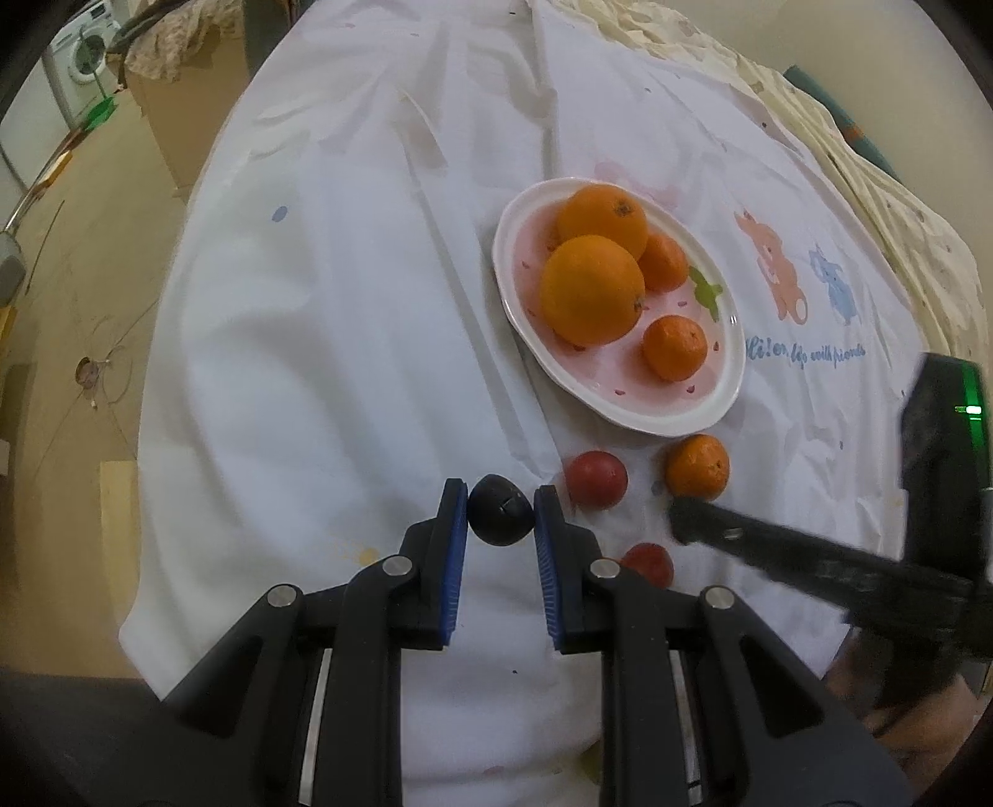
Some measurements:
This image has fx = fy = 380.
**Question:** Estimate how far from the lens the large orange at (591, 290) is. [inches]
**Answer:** 7.3 inches

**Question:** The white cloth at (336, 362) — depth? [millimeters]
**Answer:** 160 millimeters

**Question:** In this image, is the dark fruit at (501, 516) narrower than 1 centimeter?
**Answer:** Nope

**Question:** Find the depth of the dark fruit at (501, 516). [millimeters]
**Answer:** 111 millimeters

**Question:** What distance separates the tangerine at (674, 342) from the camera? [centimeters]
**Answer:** 21.4 centimeters

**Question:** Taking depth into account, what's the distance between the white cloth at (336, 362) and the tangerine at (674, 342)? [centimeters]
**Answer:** 18.8 centimeters

